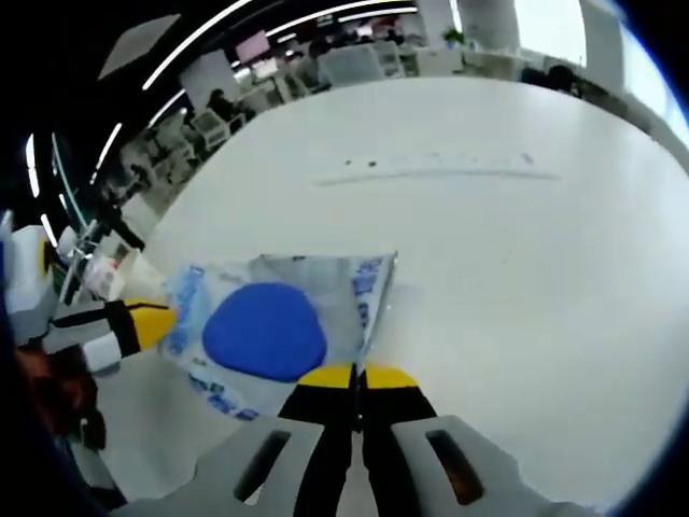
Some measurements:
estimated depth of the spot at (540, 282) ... 12.6 centimetres
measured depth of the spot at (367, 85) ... 55.5 centimetres
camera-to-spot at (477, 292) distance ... 13.9 centimetres
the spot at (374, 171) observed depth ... 24.5 centimetres
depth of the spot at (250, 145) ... 45.4 centimetres
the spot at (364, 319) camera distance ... 13.3 centimetres
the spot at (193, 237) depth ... 28.3 centimetres
